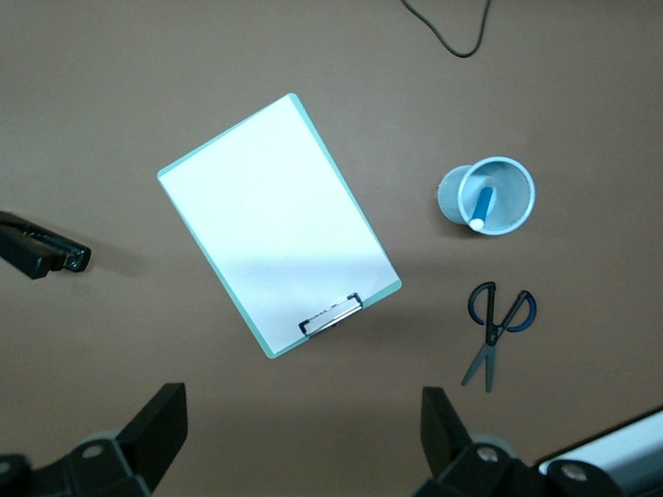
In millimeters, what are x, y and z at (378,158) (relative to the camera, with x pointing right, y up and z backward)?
(61, 126, -551)

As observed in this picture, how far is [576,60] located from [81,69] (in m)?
0.669

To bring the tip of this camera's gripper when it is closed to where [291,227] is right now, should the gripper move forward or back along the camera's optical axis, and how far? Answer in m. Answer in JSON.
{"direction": "forward", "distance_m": 0.396}

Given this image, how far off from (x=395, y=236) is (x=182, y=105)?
0.343 metres

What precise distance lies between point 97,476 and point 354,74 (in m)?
0.537

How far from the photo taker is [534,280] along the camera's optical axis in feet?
1.865

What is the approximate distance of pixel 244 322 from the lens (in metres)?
0.578

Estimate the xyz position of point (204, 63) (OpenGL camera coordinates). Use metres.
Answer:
(-0.174, 0.252, -0.537)

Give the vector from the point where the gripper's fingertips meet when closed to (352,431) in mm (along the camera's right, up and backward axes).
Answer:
(39, -210, -432)

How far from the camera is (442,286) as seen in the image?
0.570 m

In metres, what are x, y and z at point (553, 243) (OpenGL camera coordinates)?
(0.310, 0.009, -0.563)

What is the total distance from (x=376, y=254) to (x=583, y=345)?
1.090 ft

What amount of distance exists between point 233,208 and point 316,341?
222 millimetres

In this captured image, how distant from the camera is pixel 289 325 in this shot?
1.886 feet

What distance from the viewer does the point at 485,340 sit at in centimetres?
57.8

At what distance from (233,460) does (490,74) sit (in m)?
0.667

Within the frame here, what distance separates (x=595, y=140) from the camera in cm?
54.6

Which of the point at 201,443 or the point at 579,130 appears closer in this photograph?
the point at 579,130

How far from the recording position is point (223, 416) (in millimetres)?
594

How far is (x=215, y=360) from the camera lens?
58.5 cm

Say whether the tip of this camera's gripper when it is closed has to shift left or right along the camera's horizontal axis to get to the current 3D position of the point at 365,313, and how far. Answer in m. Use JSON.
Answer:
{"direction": "right", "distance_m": 0.056}

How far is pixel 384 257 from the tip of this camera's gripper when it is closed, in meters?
0.412

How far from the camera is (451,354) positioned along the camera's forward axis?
58.1 centimetres

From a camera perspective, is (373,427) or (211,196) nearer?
(211,196)

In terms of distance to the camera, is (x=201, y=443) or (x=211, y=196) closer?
(x=211, y=196)
